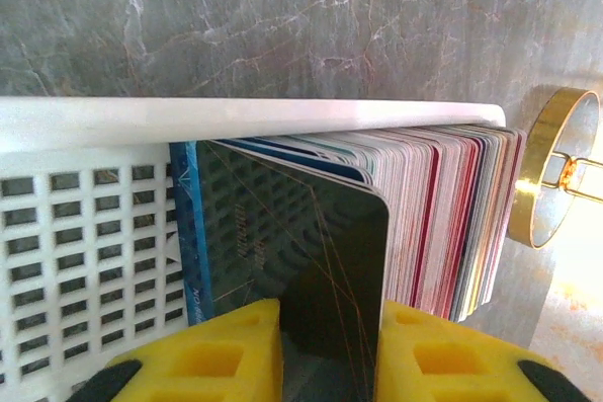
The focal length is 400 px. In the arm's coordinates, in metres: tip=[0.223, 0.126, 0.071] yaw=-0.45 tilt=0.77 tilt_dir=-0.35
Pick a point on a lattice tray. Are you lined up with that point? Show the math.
Lattice tray: at (91, 233)
Where the gripper would land if it went straight down: (208, 226)
Gap right in the image ≈ -0.034 m
Gap up in the image ≈ 0.013 m
Image right, in the arm's axes = (cos(yaw), sin(yaw)) = (cos(-0.45), sin(-0.45)) = (0.900, -0.435)
Image up, in the arm's axes = (-sin(yaw), cos(yaw)) = (0.435, 0.900)
Move = gap right × image right + gap up × image up = -0.034 × (0.900, -0.435) + 0.013 × (0.435, 0.900) = (-0.025, 0.026) m
New position = tip + move = (0.223, 0.126) + (-0.025, 0.026) = (0.198, 0.152) m
Length of the move = √((-0.025)² + 0.026²) = 0.036 m
Lined up (within 0.02 m)? 0.036 ≥ 0.02, so no
